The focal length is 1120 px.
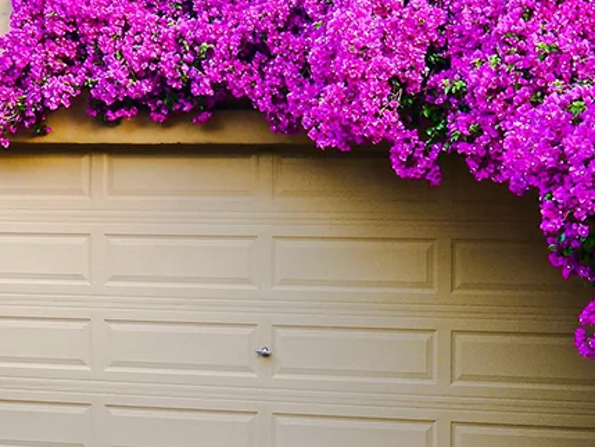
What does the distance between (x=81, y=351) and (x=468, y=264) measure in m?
2.40

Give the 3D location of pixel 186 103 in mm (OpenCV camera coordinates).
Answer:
(-618, -674, 6371)

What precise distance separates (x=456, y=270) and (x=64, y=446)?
2.62 meters

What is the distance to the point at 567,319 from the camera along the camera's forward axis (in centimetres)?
611

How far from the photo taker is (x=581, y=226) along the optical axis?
3.96m

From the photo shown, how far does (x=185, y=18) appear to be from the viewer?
629 cm

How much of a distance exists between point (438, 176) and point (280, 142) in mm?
1158

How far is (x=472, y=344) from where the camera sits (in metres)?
6.24

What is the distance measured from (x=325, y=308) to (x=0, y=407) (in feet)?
6.97

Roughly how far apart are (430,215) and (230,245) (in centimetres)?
120

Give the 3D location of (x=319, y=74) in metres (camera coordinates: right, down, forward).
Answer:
(0.11, -0.74, 5.61)

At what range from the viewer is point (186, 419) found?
671 centimetres

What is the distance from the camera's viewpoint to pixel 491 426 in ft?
20.4

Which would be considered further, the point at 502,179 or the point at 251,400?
the point at 251,400

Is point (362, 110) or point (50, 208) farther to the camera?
point (50, 208)

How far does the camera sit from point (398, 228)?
6353 mm

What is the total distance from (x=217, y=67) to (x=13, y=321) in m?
2.10

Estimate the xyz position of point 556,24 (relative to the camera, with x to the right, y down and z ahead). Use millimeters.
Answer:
(1139, -876, 4845)

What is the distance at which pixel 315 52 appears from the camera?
551 cm

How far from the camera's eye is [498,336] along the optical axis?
620cm

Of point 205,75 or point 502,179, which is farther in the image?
point 205,75
